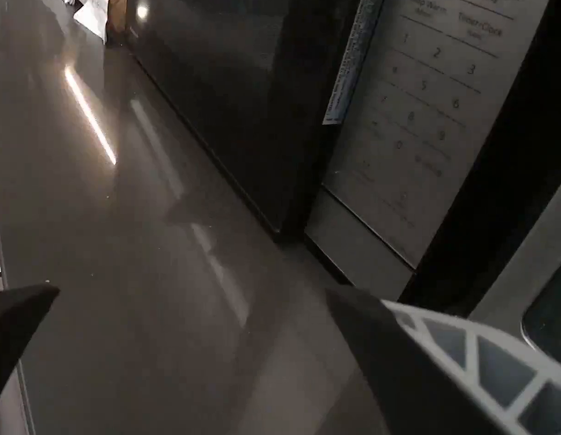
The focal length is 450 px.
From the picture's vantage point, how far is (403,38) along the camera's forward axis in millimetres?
236

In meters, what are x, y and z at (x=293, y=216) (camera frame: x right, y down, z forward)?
(0.011, -0.001, 0.324)

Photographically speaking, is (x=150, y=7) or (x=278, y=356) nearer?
(x=278, y=356)

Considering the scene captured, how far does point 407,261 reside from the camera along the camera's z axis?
0.263 meters

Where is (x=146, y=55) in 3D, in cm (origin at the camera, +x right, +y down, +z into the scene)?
(-15.8, -19.8, 51.6)

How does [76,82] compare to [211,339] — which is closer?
[211,339]

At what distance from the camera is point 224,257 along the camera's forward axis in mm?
313

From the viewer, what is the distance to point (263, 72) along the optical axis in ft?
1.022

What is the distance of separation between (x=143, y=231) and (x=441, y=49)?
0.218m

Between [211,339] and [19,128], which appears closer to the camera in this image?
[211,339]

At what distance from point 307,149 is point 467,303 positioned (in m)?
0.126

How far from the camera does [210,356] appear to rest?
0.247 metres

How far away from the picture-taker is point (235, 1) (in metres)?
0.326

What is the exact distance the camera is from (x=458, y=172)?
22.8 cm

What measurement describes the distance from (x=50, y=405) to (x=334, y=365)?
15.5cm

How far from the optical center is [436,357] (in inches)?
3.19

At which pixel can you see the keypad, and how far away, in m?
[452, 27], 0.213 m

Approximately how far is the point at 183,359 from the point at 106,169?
19.2 centimetres
